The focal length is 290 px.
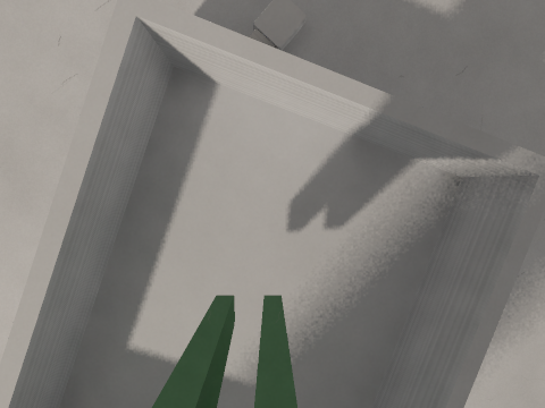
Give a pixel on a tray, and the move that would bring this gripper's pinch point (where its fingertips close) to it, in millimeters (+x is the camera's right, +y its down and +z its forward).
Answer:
(257, 213), offset (2, -37, 27)

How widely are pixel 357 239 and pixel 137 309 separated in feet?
0.375

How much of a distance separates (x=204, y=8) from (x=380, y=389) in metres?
0.211

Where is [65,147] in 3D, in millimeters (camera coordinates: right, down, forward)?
(-98, -27, 142)

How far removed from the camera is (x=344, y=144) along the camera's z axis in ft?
0.475

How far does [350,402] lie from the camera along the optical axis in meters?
0.155

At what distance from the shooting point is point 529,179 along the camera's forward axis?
4.34 inches

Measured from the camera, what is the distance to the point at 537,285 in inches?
6.22

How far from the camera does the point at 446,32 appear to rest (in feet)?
0.479

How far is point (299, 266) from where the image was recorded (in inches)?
5.84

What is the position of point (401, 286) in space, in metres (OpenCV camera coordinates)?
(0.067, 0.043, 0.151)

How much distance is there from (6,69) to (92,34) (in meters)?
0.043

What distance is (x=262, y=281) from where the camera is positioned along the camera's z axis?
0.486 ft

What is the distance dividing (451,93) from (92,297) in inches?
8.00

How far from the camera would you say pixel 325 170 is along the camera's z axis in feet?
0.477
